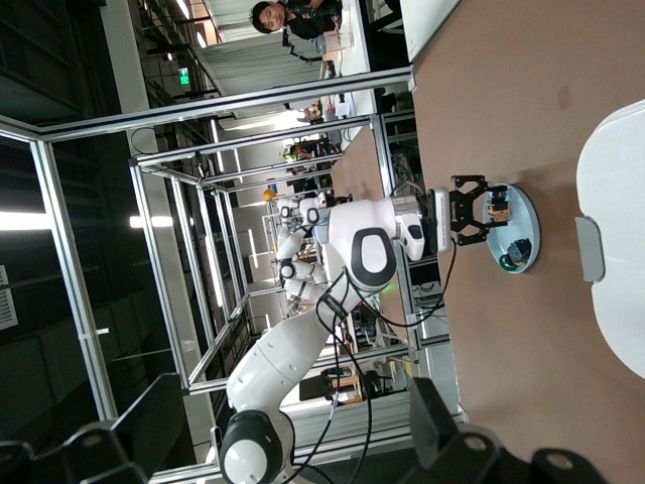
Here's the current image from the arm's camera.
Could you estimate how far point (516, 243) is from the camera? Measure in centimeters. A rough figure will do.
74 cm
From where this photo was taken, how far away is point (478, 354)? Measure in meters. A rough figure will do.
1.09 m
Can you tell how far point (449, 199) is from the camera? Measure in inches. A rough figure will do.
25 in
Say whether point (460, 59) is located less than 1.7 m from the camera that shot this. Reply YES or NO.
YES
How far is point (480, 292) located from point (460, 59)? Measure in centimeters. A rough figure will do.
57 cm
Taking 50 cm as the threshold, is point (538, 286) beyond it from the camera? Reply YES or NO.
YES
